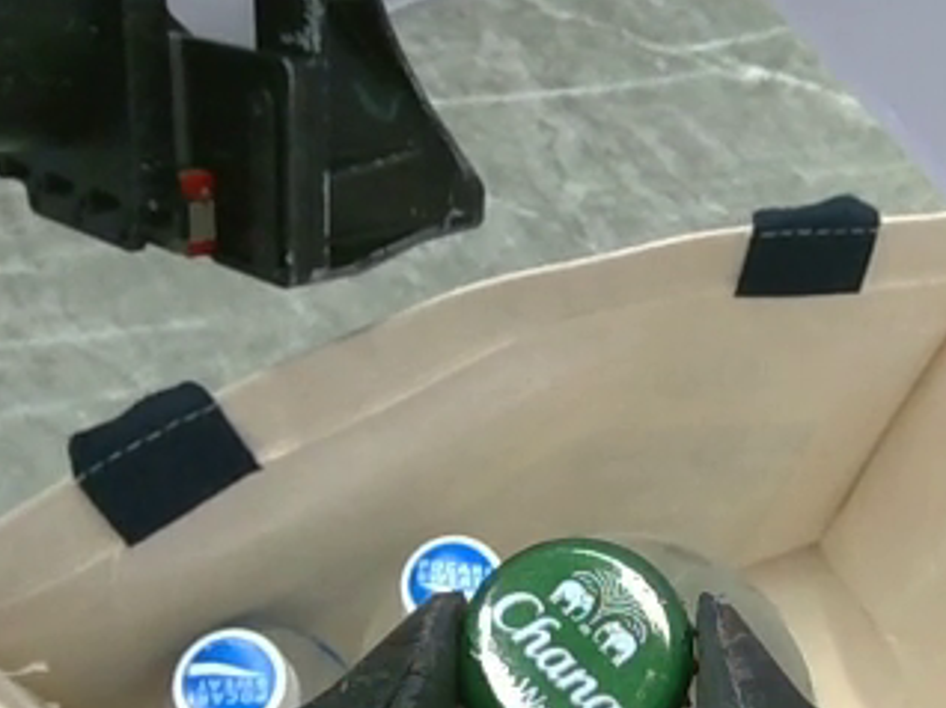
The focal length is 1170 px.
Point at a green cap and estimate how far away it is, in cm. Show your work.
Position in the image: (593, 617)
Edges: (465, 655), (691, 655)
Size in pixels = 691 - 465 = 226 px
Physical size ≈ 2.5 cm
Distance = focal length * physical size / size in pixels = 1170 * 2.5 / 226 = 12.9 cm
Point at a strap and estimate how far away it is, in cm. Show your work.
Position in the image: (171, 453)
Edges: (91, 499), (222, 417)
Size in pixels = sqrt((222 - 91)^2 + (499 - 417)^2) = 155 px
Physical size ≈ 3.6 cm
Distance = focal length * physical size / size in pixels = 1170 * 3.6 / 155 = 27.2 cm
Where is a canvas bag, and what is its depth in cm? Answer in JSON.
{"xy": [885, 417], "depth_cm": 43.7}
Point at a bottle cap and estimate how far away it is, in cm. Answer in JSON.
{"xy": [230, 685], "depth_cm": 31.0}
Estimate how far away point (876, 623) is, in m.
0.491
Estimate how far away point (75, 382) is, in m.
0.567
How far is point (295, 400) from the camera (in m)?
0.300
